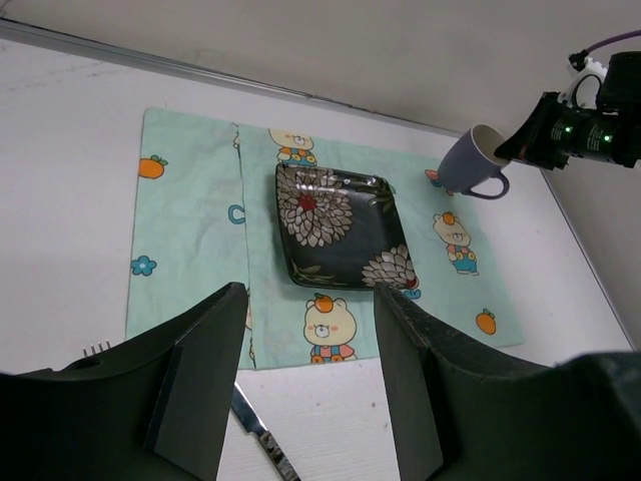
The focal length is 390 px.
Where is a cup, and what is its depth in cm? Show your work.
Position in the image: (471, 162)
Opposite edges: (442, 161), (509, 161)
Apparent size = 509 - 442 = 67 px
Physical size: about 10.5 cm
Distance from the camera = focal length * physical size / apparent size = 390 * 10.5 / 67 = 61.1 cm
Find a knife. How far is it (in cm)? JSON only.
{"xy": [254, 426], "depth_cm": 39.5}
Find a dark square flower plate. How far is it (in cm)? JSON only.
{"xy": [339, 222], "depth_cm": 56.1}
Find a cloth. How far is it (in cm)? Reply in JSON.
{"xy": [205, 234], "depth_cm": 47.5}
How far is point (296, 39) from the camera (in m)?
0.612
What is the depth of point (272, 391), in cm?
42.0
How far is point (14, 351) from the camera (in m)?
0.346
